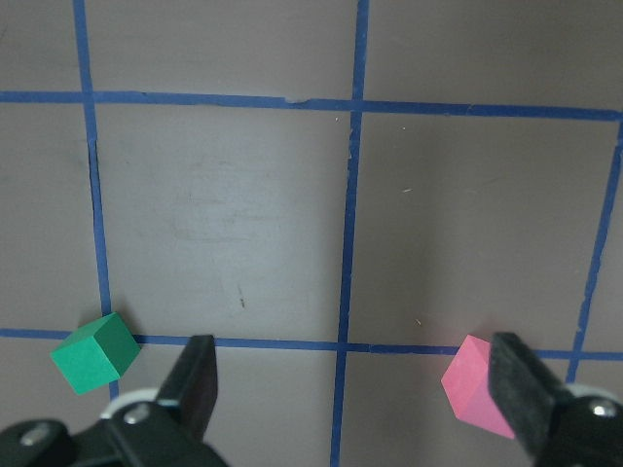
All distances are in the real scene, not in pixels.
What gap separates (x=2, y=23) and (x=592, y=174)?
1.767 feet

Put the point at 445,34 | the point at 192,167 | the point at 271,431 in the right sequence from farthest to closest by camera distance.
the point at 271,431 > the point at 192,167 > the point at 445,34

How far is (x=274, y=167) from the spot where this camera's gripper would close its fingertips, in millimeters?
282

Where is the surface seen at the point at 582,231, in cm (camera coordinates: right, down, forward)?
(25.0, -0.1, 43.1)

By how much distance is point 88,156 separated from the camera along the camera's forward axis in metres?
0.42

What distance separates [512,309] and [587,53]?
24.4cm

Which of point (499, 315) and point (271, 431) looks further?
point (271, 431)

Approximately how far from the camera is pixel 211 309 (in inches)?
18.07

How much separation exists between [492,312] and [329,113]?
0.25 m

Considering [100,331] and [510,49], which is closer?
[510,49]

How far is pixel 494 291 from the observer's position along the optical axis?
44.9 cm

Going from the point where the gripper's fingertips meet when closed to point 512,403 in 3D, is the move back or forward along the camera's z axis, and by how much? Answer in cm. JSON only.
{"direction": "back", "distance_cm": 3.3}

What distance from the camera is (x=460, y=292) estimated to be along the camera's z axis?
0.45 meters

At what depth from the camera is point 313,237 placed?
437 millimetres

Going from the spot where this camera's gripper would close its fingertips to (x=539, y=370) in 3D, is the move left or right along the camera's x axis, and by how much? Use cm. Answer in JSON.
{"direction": "right", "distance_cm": 4.5}

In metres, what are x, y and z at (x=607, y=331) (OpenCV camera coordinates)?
(0.292, 0.101, 0.459)

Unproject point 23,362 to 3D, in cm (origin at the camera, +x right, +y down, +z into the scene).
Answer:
(-31.2, 13.8, 47.8)

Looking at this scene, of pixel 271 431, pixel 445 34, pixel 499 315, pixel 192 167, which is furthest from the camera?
pixel 271 431

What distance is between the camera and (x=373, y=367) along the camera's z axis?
474 mm

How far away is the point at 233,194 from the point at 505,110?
0.26 metres

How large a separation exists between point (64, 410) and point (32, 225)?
0.21m

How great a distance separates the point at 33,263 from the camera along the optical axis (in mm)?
447

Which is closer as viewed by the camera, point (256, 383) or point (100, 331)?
point (100, 331)

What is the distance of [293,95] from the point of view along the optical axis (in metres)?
0.40

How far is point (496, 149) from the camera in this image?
0.41 m

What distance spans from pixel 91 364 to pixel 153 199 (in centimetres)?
16.2

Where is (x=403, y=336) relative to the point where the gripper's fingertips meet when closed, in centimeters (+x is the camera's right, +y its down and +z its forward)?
(7.4, 6.8, 30.5)
